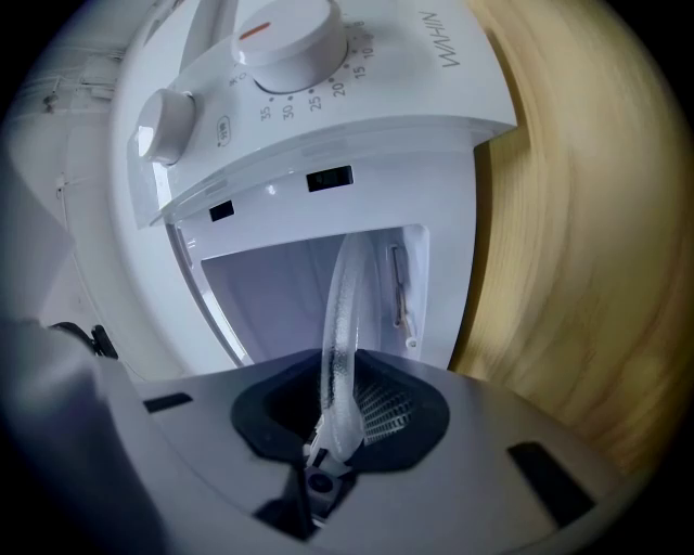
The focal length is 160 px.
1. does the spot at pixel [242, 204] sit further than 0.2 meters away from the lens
no
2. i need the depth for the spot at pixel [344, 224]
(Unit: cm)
approx. 8.7 centimeters
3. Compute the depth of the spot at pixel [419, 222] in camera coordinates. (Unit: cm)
approx. 8.2 centimeters
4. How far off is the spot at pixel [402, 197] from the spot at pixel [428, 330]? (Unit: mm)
approx. 92 millimeters
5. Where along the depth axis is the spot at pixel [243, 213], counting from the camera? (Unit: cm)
approx. 9.1 centimeters
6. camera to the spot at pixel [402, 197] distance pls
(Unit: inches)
approx. 3.1 inches
